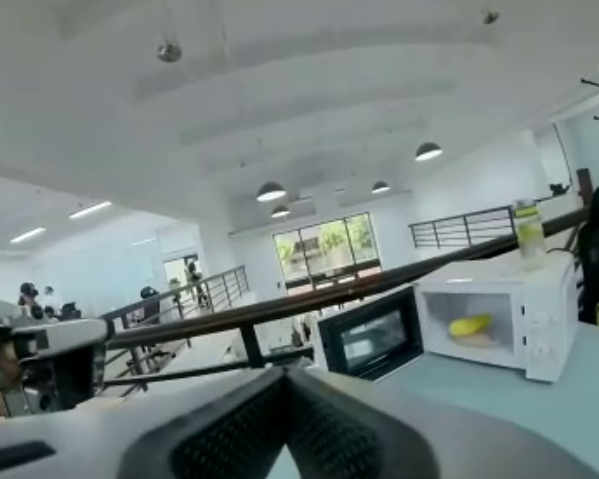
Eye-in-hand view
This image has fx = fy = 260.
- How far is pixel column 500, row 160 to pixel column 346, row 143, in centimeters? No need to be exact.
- 326 cm
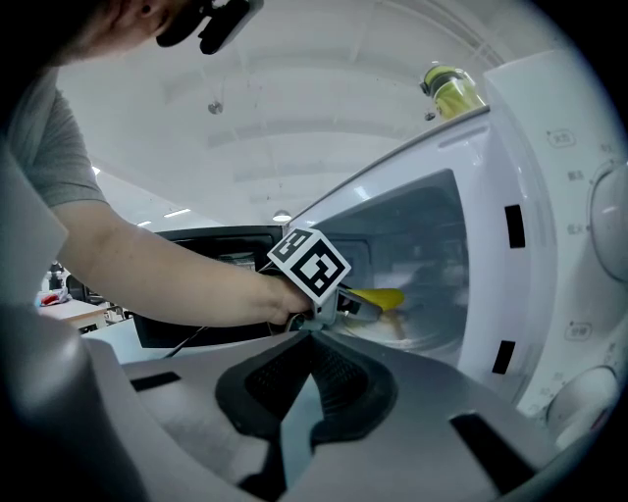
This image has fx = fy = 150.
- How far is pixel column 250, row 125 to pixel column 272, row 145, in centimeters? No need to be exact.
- 71 cm
